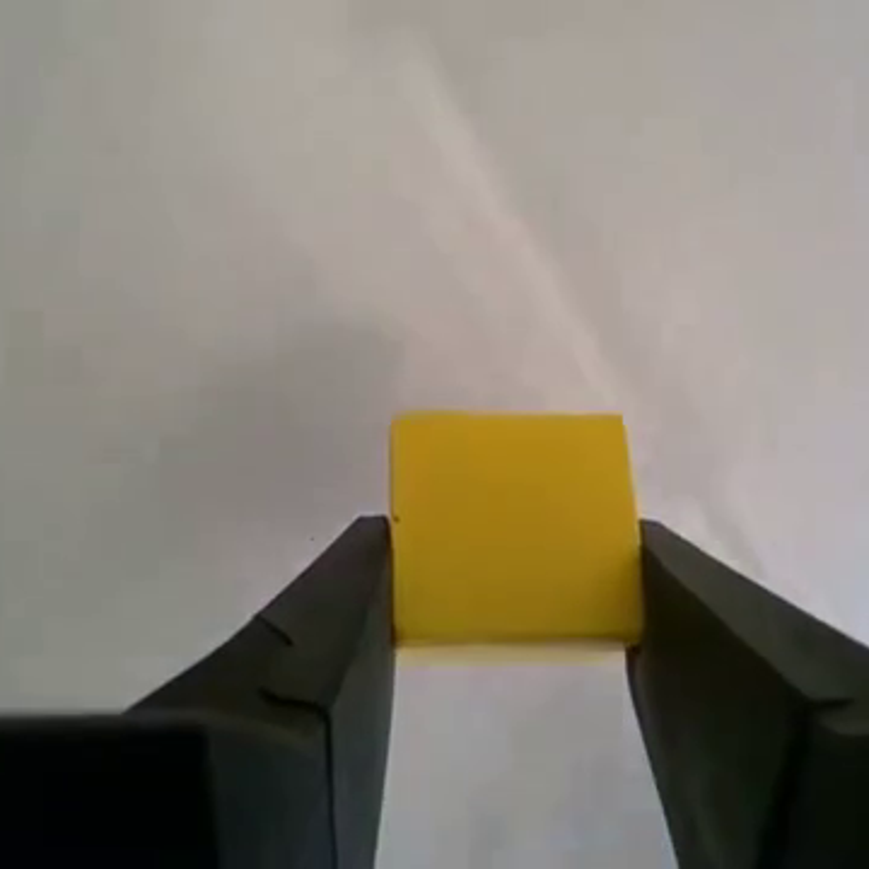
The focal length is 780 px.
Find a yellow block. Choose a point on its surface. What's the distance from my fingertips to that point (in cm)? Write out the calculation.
Where the fingertips would meet: pixel (503, 565), depth ≈ 10.9 cm
Yellow block: pixel (512, 483), depth ≈ 9.7 cm
Forward = object depth - fingertip depth = 9.7 - 10.9 = -1.2 cm
Right of the fingertips ≈ 0.0 cm
Down from the fingertips ≈ -1.2 cm
Total distance = sqrt(forward^2 + right^2 + down^2) = sqrt((-1.2)^2 + 0.0^2 + (-1.2)^2) = 1.7 cm
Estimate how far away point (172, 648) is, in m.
0.201
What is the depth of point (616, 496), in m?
0.097
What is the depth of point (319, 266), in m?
0.197
